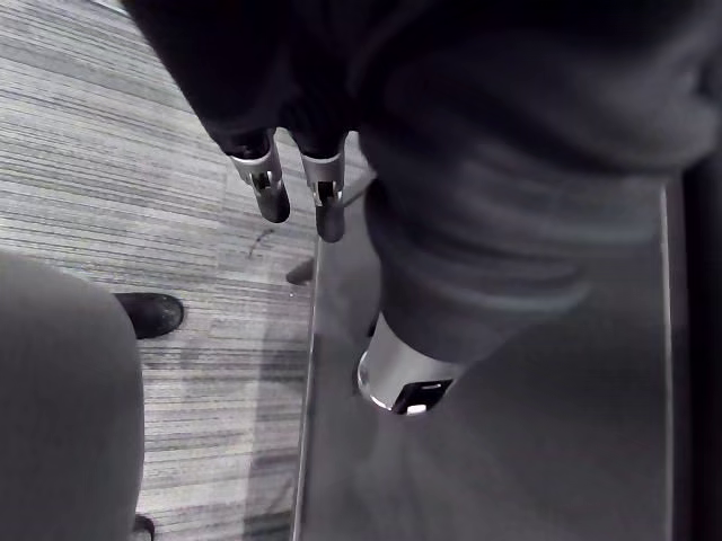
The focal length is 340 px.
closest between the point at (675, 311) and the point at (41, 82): the point at (675, 311)
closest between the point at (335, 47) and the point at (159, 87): the point at (335, 47)
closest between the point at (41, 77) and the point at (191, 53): the point at (191, 53)
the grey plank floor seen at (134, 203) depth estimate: 519 millimeters
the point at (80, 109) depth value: 494 millimeters
